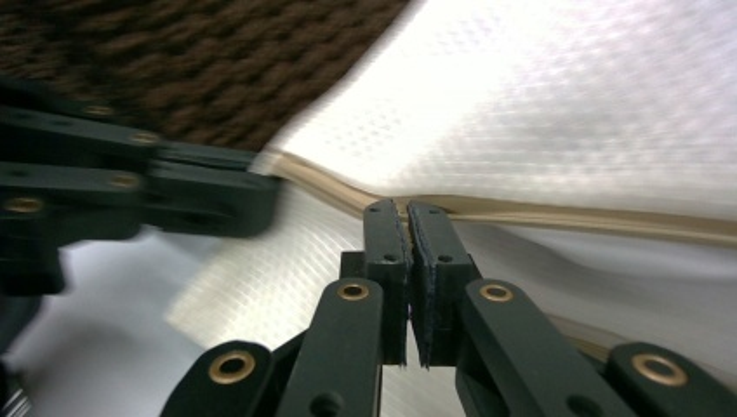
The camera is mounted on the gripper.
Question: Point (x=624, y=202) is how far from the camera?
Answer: About 3.0 in.

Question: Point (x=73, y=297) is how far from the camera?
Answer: About 7.8 in.

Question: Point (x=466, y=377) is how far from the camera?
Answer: About 2.7 in.

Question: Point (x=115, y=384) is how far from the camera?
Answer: About 6.2 in.

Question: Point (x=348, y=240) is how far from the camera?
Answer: About 4.7 in.

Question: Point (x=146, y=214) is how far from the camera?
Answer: About 5.0 in.

